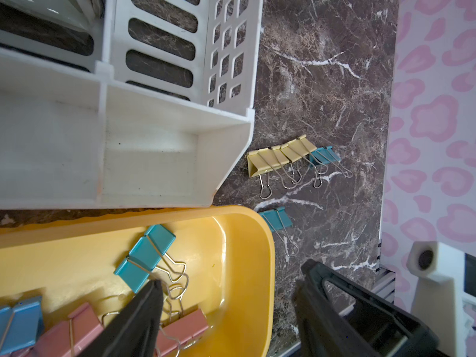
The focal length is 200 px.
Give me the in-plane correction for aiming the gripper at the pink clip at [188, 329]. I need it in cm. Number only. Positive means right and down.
-3.9, +12.5

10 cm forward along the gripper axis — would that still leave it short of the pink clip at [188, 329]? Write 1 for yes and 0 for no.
0

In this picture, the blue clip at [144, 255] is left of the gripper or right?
left

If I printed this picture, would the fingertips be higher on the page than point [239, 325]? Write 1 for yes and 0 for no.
1

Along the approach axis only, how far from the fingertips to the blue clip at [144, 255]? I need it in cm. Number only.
6.3

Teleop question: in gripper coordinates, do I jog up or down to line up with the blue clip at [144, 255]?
down

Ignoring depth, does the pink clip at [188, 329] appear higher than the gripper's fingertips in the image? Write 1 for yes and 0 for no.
0

